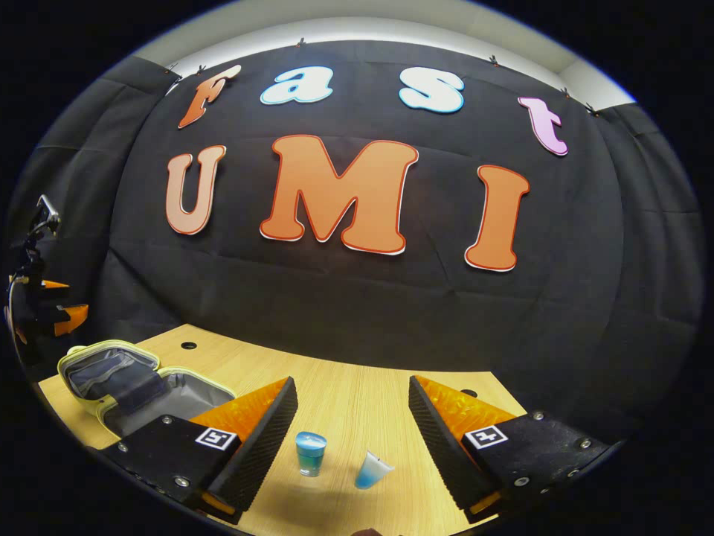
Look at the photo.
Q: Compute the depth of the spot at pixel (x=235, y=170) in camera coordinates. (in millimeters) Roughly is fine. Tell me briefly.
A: Approximately 561 millimeters.
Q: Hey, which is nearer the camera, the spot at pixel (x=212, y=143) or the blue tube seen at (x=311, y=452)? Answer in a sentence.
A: The blue tube seen at (x=311, y=452) is nearer the lens.
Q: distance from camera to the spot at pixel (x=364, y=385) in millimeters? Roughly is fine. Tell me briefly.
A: Approximately 546 millimeters.
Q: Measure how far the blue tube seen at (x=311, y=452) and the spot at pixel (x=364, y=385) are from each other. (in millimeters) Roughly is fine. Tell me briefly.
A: approx 352 millimeters
